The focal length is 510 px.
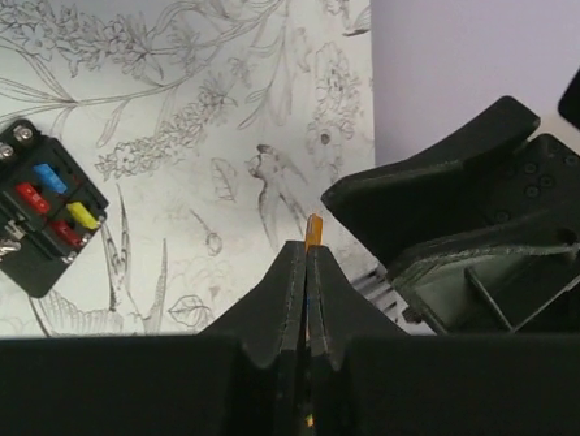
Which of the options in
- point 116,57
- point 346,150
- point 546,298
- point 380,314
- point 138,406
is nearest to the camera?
point 138,406

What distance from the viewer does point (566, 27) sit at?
0.67 metres

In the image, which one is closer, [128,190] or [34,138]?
[34,138]

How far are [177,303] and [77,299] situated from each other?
94mm

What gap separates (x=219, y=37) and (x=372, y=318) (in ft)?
1.37

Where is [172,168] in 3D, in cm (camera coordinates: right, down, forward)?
(-9.4, -4.0, 41.1)

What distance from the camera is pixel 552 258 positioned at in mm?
208

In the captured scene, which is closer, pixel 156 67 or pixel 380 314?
pixel 380 314

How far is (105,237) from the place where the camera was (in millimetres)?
358

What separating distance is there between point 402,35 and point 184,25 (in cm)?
45.5

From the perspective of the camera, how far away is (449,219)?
9.38 inches

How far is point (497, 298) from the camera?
210 mm

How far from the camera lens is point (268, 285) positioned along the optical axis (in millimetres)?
107

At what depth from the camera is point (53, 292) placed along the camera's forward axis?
326 millimetres

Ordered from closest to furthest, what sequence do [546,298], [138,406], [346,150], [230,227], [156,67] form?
[138,406] < [546,298] < [156,67] < [230,227] < [346,150]

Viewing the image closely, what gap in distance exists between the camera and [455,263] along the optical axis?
0.17 metres

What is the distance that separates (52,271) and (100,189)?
0.213 feet

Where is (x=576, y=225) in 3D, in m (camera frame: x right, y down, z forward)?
(0.113, 0.003, 0.195)

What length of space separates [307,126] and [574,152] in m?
0.40

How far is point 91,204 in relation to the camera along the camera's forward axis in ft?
1.06

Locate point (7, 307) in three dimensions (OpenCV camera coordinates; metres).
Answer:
(-0.162, 0.051, 0.301)

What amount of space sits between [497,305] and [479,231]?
0.05 m

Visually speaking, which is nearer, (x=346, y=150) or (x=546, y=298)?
(x=546, y=298)
